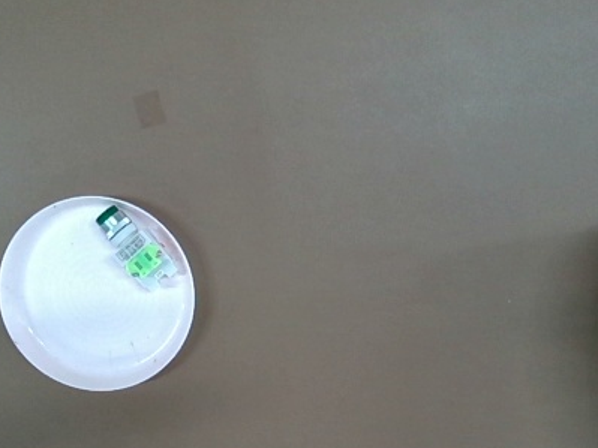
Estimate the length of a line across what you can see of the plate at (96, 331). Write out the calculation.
Actual size ≈ 18.4 cm
Opposite edges: (96, 197), (96, 390)
Size in the image = 390 − 197 = 193 px
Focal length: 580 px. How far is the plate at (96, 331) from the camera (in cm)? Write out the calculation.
Depth = focal length × actual size ÷ size in the image = 580 × 18.4 ÷ 193 = 55.3 cm
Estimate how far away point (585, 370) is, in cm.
55.2
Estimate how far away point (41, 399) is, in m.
0.576
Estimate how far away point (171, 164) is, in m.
0.533
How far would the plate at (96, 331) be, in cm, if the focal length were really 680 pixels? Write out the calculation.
Depth = focal length × actual size ÷ size in the image = 680 × 18.4 ÷ 193 = 64.8 cm
